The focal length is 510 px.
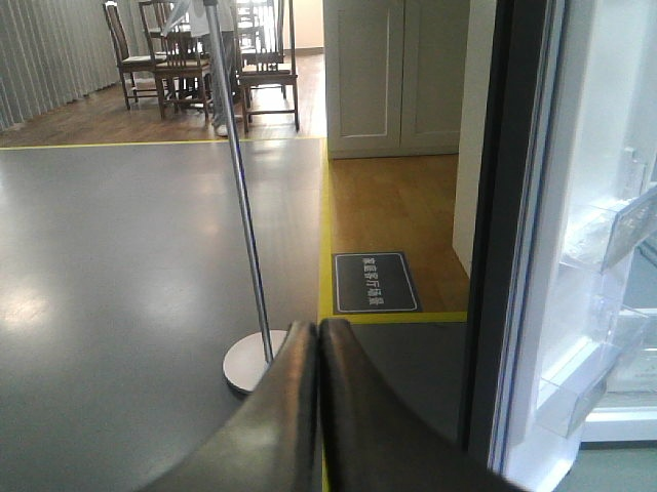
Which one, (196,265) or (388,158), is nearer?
(196,265)

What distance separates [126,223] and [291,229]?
0.844 meters

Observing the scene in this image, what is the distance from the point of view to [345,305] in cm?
179.0

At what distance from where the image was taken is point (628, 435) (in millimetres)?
1163

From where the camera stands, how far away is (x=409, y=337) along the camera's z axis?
1.604 meters

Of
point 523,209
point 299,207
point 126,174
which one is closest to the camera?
point 523,209

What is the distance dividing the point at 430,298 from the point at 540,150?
1285mm

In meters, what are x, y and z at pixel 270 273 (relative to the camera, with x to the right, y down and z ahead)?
(-0.175, 0.191, 2.030)

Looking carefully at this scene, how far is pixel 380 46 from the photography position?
9.975ft

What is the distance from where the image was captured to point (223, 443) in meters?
0.069

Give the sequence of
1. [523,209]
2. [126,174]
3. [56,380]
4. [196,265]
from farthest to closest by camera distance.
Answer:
[126,174], [196,265], [56,380], [523,209]

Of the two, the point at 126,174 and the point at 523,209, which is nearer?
the point at 523,209

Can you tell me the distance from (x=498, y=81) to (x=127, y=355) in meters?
1.404

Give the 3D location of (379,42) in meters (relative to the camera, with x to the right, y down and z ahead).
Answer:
(0.390, -1.098, 3.030)

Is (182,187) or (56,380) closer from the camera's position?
(56,380)

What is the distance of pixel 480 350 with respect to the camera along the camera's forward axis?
28.60 inches

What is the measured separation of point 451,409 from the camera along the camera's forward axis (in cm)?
132.8

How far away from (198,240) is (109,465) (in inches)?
48.17

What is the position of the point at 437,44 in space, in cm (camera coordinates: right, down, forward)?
(73.9, -108.6, 303.1)

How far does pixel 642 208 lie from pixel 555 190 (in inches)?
5.45

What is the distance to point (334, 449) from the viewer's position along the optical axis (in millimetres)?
80

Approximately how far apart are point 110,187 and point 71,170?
0.553 metres

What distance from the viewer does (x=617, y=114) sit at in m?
0.706
